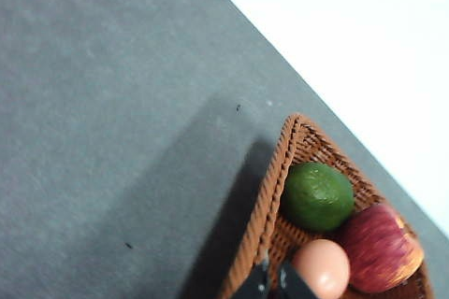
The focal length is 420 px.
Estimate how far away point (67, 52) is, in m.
0.309
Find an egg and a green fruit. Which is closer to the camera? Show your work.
Egg: pixel (320, 261), depth ≈ 30.8 cm
Green fruit: pixel (316, 202), depth ≈ 35.0 cm
Compare the depths: 30.8 < 35.0
Answer: egg
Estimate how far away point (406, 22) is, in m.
0.664
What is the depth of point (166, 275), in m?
0.256
